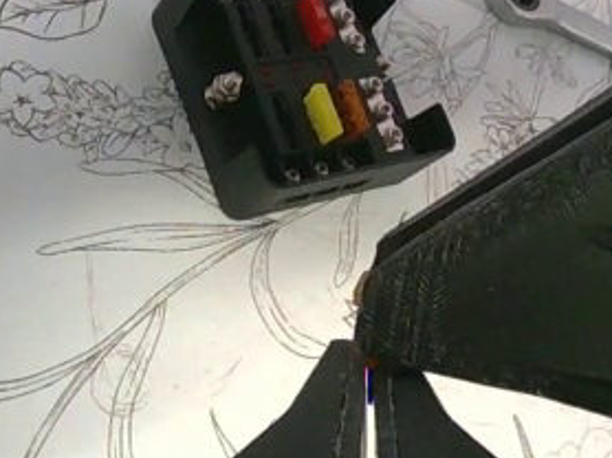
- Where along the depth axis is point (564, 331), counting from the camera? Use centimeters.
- 11.6 centimeters or so.
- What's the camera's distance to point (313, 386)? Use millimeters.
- It's about 120 millimeters away.
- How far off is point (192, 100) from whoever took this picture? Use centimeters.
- Depth: 30.4 centimeters.
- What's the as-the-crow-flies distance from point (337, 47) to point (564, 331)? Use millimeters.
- 222 millimeters
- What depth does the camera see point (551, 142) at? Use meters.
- Its depth is about 0.138 meters.
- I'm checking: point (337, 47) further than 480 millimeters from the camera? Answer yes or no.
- no
